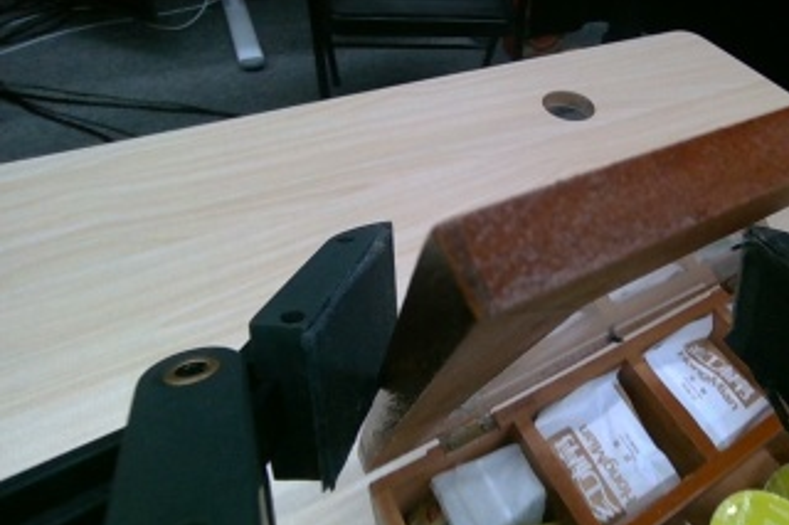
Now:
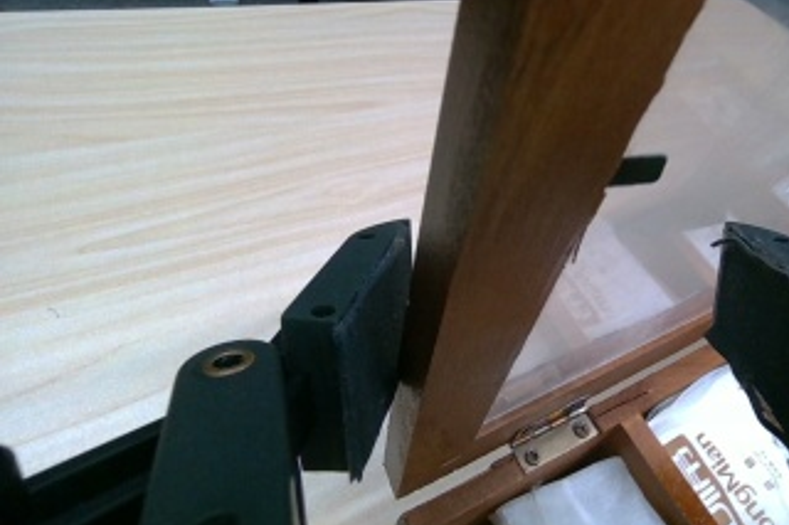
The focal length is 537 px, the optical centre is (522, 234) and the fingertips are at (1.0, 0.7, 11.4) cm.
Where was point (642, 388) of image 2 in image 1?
[532, 398]
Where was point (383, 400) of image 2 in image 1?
[359, 407]
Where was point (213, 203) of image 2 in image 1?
[251, 280]
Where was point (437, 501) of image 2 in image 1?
[390, 475]
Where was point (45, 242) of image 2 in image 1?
[142, 321]
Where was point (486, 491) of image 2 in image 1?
[420, 468]
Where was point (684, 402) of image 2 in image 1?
[566, 405]
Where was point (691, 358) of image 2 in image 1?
[572, 375]
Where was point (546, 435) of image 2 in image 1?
[461, 431]
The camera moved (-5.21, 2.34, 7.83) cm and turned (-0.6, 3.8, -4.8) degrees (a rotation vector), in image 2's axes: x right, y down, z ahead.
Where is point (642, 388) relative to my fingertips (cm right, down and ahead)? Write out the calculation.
Same point in image 1: (532, 398)
Lens distortion: small
Corrected for the turn = (532, 398) rotated by (0.6, -3.8, 4.8) degrees = (483, 391)
Disparity in x = 483 - 642 = -159 px
Pixels from centre = 483 - 522 = -39 px
Depth = (focal length * move right - pixels from centre * move ahead) / disparity = (537 * (-5.21) - (-39) * 7.83) / (-159) = (-2797.77 - (-305.37)) / (-159) = -2492.4 / (-159) = 15.7 cm
Right of the camera = (x - centre x) * depth / focal length = (642 - 522) * 15.7 / 537 = 3.5 cm
Down from the camera = (y - centre y) * depth / focal length = (388 - 234) * 15.7 / 537 = 4.5 cm
Offset = (right, down, depth) - fingertips = (3.5, 4.5, 15.7) - (1.0, 0.7, 11.4) = (2.5, 3.8, 4.3) cm
Between the fingers? no
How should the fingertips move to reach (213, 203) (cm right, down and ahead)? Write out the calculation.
Same point in image 1: (251, 280)
Lens distortion: small
Corrected for the turn = (251, 280) rotated by (0.6, -3.8, 4.8) degrees = (202, 251)
Disparity in y = 251 - 203 = 48 px
Pixels from centre = 251 - 234 = 17 px
Depth = (focal length * move down - pixels from centre * move ahead) / disparity = (537 * 2.34 - 17 * 7.83) / 48 = (1256.58 - 133.11) / 48 = 1123.47 / 48 = 23.4 cm
Right of the camera ≈ -13.6 cm
Down from the camera ≈ -1.4 cm
Offset = (right, down, depth) - fingertips = (-13.6, -1.4, 23.4) - (1.0, 0.7, 11.4) = (-14.6, -2.1, 12.0) cm
Between the fingers? no
